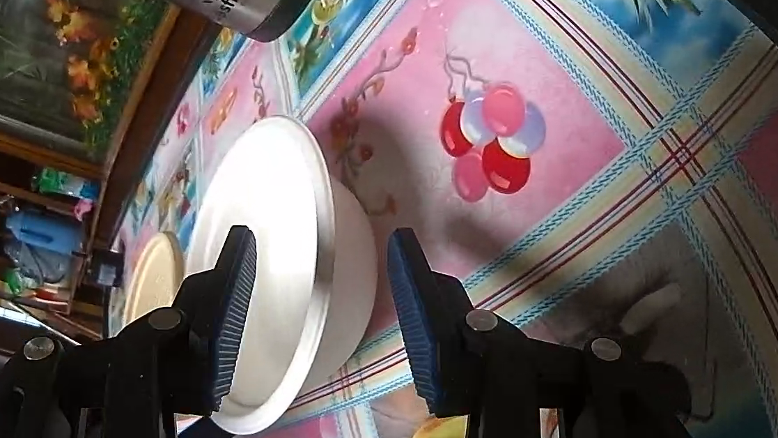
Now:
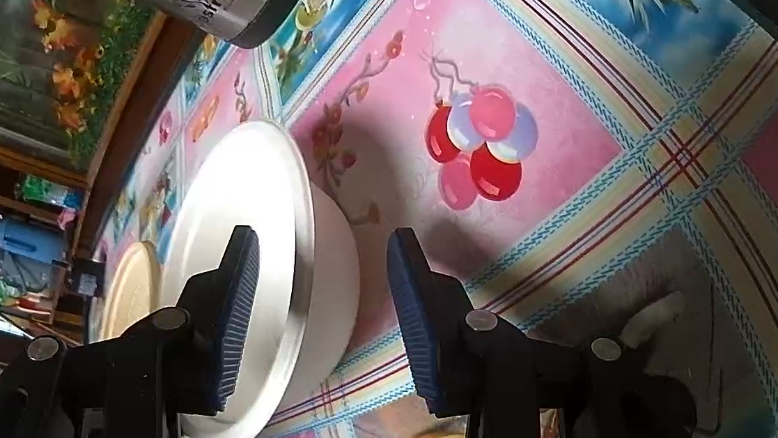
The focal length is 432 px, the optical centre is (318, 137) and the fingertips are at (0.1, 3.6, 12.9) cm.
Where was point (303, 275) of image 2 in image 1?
[325, 261]
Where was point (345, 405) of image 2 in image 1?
[362, 388]
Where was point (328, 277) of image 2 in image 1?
[346, 265]
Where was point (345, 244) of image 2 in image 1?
[362, 234]
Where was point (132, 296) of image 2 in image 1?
[154, 286]
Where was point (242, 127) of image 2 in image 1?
[259, 123]
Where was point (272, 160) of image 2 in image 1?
[291, 154]
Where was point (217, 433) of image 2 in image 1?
[239, 417]
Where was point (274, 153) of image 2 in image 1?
[293, 147]
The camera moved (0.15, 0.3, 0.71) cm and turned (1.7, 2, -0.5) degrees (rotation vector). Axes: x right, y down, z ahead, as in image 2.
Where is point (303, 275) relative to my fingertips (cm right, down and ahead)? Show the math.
Match in image 1: (325, 261)
Lens distortion: small
Without the rotation = (325, 261) rotated by (-1.7, -2, 0.5) degrees = (309, 275)
Shift in x = 309 − 303 = 6 px, too small to triangulate
Depth ≈ 11.7 cm
Right of the camera ≈ -0.4 cm
Down from the camera ≈ 3.9 cm
Offset = (right, down, depth) − fingertips = (-0.4, 3.9, 11.7) − (0.1, 3.6, 12.9) = (-0.5, 0.3, -1.2) cm
Is that point where the fingertips would close? yes
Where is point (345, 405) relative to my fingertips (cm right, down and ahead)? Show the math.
Match in image 1: (362, 388)
Lens distortion: too large to triangulate
Depth ≈ 13.9 cm
Right of the camera ≈ 1.0 cm
Down from the camera ≈ 10.0 cm
Offset = (right, down, depth) − fingertips = (1.0, 10.0, 13.9) − (0.1, 3.6, 12.9) = (0.9, 6.4, 1.0) cm
Is that point where the fingertips would close? no
